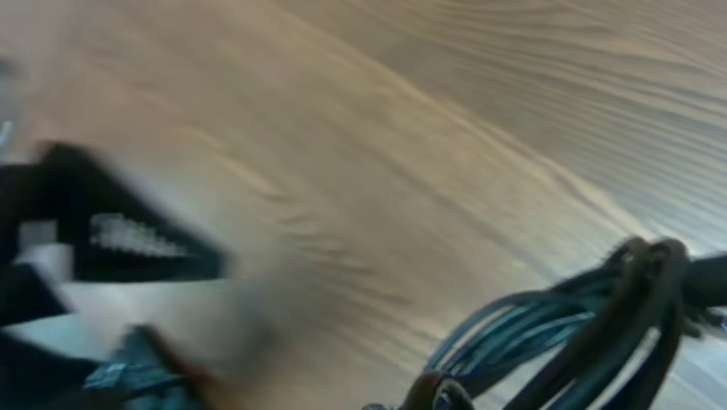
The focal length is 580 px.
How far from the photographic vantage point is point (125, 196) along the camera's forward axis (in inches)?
9.90

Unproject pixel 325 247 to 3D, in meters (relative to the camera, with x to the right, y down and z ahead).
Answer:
(-0.035, 0.041, 0.554)

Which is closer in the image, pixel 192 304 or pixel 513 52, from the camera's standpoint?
pixel 513 52

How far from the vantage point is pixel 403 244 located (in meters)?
0.513

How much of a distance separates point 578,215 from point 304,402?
0.963 ft

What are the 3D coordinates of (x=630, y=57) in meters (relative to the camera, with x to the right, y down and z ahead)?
(0.216, -0.119, 0.450)

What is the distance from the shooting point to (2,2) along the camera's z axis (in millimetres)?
792

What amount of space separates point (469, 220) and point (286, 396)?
23.5cm

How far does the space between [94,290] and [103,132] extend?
0.201m

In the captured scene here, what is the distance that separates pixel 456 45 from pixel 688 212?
25.4 cm

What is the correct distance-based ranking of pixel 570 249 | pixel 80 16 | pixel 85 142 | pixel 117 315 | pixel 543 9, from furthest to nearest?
pixel 80 16
pixel 85 142
pixel 117 315
pixel 543 9
pixel 570 249

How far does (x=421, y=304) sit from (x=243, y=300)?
19.4cm

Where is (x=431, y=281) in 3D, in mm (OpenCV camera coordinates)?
(59, 66, 490)

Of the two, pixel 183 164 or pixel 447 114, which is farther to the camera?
pixel 183 164

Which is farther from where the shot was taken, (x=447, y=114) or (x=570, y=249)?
(x=447, y=114)

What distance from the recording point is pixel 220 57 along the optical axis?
689 millimetres

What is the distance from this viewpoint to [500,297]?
1.495 feet

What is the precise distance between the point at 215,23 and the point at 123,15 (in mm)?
177

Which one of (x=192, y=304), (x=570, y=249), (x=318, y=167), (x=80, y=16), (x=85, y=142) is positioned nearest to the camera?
(x=570, y=249)

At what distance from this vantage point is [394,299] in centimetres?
50.4

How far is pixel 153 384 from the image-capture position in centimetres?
57.6

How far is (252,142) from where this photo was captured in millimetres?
632

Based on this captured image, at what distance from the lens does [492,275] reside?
465mm
